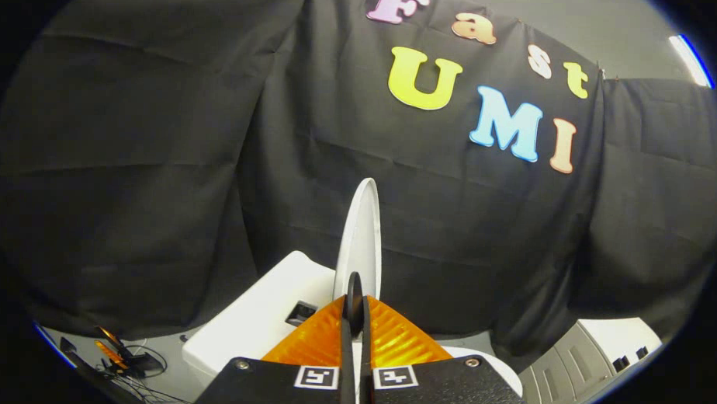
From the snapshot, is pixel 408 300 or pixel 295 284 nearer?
pixel 295 284

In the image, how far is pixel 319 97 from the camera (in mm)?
987

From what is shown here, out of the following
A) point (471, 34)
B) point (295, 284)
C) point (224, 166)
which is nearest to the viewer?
point (295, 284)

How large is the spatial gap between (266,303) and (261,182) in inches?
30.12

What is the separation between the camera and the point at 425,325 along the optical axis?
1110mm

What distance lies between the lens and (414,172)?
1026mm

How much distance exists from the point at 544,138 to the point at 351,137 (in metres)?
0.962

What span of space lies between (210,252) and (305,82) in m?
0.895

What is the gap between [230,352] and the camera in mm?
204

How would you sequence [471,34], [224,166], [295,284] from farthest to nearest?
[471,34] > [224,166] > [295,284]

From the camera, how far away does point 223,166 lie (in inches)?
34.24

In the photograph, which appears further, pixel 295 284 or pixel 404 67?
pixel 404 67

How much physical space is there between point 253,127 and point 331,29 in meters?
0.682

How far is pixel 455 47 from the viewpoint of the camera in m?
1.000

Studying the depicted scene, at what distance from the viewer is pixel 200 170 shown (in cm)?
77.0

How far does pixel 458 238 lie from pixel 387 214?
33.9 centimetres

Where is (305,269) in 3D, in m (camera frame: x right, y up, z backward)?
(-0.104, -0.151, -0.476)

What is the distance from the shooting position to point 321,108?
3.265 ft

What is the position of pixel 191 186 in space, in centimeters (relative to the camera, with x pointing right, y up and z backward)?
(-57.9, 5.8, -74.3)

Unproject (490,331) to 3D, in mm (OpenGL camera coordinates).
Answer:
(790, -910, -1205)

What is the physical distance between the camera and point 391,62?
39.74 inches

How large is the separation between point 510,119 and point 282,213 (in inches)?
45.36

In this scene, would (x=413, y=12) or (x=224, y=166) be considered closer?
(x=224, y=166)
